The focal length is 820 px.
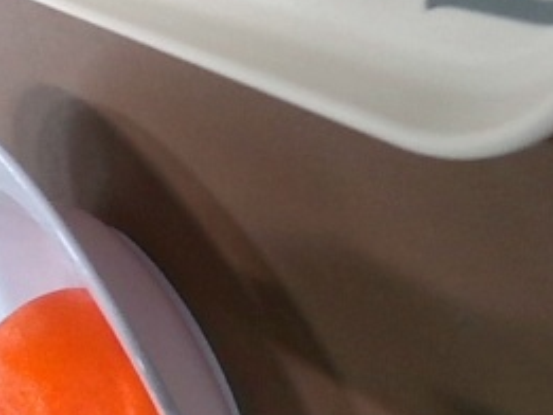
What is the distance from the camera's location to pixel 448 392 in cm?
15.7

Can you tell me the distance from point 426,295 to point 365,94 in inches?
1.75

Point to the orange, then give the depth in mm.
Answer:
(70,401), 230 mm

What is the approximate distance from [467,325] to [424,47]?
0.171 ft

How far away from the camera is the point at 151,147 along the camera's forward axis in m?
0.22

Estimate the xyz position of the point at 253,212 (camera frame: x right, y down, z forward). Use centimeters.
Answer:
(-0.6, 0.1, 19.0)

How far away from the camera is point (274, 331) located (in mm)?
207

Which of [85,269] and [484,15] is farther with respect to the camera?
[85,269]

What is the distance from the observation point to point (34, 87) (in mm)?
283

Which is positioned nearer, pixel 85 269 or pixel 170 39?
pixel 170 39

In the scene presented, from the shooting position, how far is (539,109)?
0.10 m

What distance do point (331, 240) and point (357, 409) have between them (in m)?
0.05

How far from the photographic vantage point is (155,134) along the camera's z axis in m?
0.21

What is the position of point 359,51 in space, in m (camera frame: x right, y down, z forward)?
(0.013, -0.024, 0.127)

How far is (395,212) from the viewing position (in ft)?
0.48

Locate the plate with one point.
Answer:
[30, 225]

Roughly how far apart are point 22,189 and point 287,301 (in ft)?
0.24

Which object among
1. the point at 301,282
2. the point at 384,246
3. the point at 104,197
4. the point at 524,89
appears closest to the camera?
the point at 524,89

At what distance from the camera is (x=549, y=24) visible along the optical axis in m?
0.10
